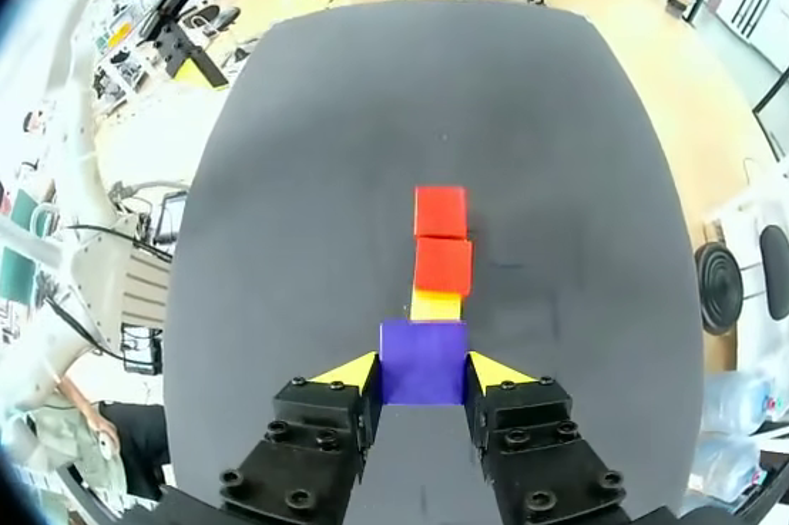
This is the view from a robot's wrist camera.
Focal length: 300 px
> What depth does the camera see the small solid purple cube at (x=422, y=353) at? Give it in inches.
Roughly 3.9 inches
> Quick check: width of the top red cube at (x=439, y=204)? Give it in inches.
Roughly 1.2 inches
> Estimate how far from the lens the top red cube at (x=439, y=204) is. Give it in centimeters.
Roughly 17.4 centimeters
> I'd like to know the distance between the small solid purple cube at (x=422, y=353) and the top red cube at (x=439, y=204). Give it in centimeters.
Roughly 9.8 centimeters
